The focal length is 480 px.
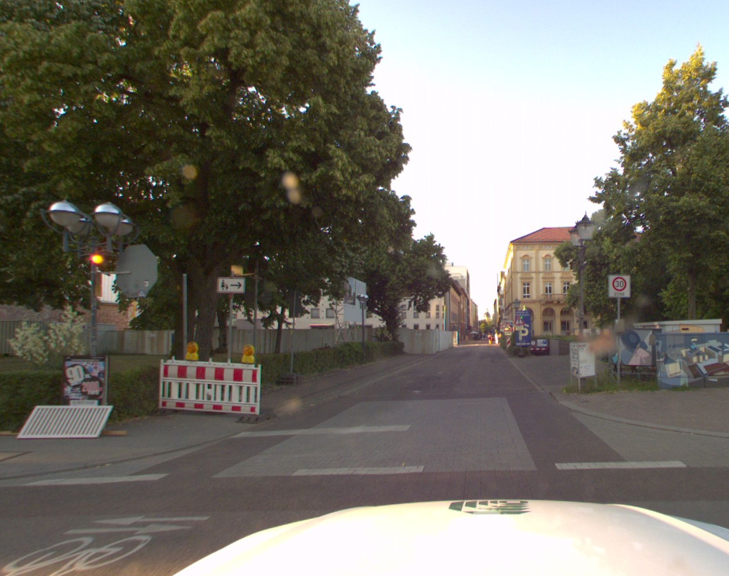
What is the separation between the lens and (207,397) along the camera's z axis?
13145 mm

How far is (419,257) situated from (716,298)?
69.4 feet

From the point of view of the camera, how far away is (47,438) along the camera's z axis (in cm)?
882

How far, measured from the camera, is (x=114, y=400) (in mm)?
10192

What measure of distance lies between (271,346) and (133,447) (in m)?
34.1

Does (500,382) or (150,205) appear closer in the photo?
(150,205)

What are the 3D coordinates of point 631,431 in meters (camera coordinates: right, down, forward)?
(4.15, 2.21, 6.73)

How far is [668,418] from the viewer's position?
744cm

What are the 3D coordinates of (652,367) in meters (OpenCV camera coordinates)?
(8.65, 2.35, 12.91)

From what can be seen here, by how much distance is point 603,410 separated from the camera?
8800mm

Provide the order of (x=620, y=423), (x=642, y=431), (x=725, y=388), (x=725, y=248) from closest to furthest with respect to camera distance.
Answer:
(x=642, y=431)
(x=620, y=423)
(x=725, y=388)
(x=725, y=248)

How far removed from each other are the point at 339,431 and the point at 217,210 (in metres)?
6.66

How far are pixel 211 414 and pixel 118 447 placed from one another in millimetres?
2767

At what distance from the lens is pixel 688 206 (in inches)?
723

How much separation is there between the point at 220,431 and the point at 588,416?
21.8ft

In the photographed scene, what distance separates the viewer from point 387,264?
114 ft

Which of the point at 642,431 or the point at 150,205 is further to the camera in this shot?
the point at 150,205

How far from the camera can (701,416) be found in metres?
7.36

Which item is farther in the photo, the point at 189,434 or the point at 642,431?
the point at 189,434

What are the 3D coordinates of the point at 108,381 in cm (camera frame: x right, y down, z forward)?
(-412, 160, 936)

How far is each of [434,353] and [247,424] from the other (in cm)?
3065

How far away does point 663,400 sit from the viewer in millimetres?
9232

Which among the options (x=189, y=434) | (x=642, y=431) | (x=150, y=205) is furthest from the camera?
(x=150, y=205)
